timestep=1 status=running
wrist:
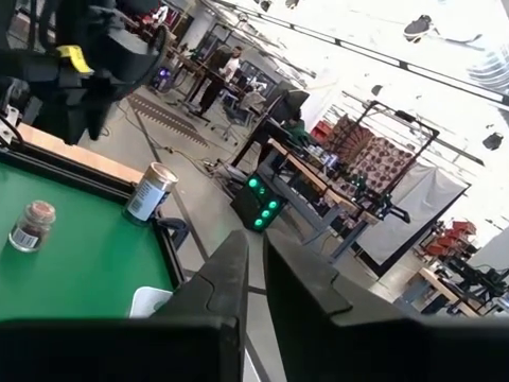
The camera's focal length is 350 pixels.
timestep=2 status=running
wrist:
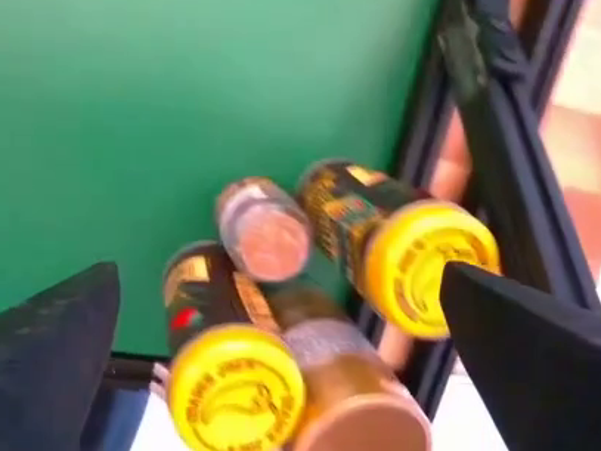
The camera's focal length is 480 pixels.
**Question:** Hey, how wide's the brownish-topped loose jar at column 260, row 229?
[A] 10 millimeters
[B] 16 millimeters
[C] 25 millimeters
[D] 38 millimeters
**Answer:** D

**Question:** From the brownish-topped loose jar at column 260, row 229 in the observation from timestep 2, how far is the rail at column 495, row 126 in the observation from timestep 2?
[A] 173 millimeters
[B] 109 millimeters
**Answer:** B

